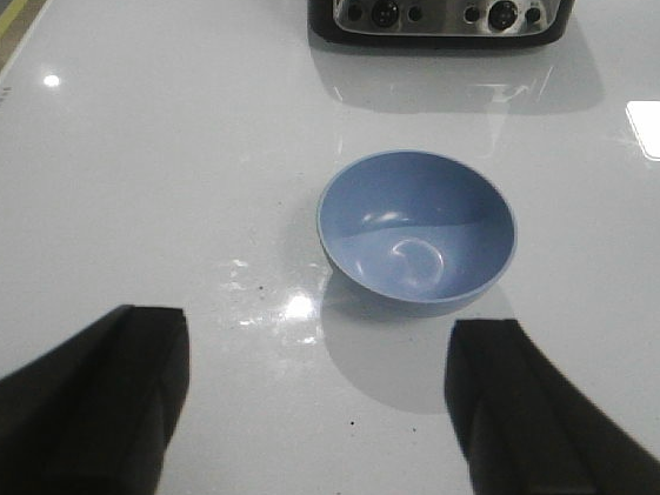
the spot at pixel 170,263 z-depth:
43 cm
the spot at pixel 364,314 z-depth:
41 cm
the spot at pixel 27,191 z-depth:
48 cm
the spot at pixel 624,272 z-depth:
43 cm
